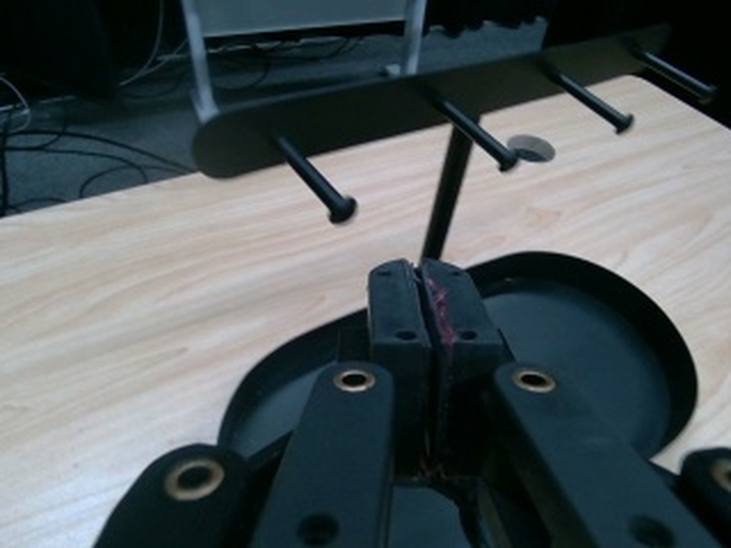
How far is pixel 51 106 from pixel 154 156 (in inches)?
17.70

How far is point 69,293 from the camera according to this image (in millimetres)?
339

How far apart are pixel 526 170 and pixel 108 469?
0.415 m

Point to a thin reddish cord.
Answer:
(439, 309)

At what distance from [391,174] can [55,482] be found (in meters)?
0.337

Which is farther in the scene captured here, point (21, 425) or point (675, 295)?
point (675, 295)

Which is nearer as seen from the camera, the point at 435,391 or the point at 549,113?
the point at 435,391

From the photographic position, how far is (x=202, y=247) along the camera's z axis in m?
0.376

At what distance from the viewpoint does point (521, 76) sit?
20.1 cm

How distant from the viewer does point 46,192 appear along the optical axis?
1316mm

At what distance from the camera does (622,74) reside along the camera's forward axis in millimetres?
246

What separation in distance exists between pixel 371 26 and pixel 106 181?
3.905 ft

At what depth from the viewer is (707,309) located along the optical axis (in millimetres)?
373

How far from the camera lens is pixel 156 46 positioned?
1.734 m

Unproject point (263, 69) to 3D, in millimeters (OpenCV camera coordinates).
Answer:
(-377, -760, 1839)

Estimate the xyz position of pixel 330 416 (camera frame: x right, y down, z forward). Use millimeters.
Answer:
(-4, 18, 63)

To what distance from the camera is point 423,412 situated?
0.268 feet

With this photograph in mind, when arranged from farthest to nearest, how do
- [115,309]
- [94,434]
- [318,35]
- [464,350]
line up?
[318,35] > [115,309] > [94,434] > [464,350]
